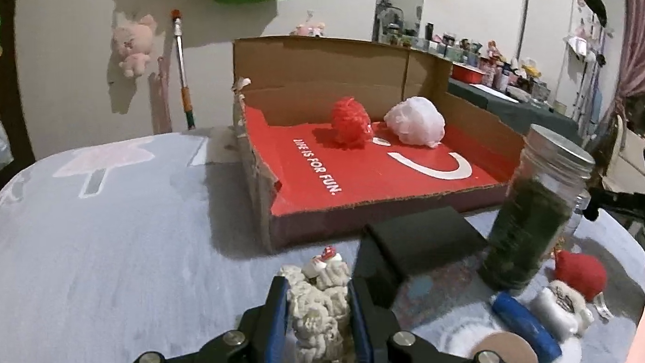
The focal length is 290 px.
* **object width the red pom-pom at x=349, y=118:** 1.9 inches.
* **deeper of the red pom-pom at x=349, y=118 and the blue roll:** The red pom-pom.
